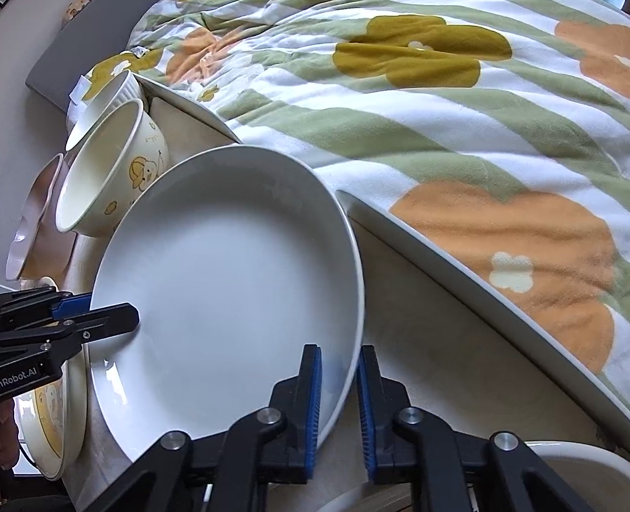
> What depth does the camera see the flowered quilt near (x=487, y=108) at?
30.5 cm.
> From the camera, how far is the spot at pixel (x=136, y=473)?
4.9 cm.
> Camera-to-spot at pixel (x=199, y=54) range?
66.7 cm.
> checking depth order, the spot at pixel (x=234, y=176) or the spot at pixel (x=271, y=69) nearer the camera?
The spot at pixel (x=234, y=176).
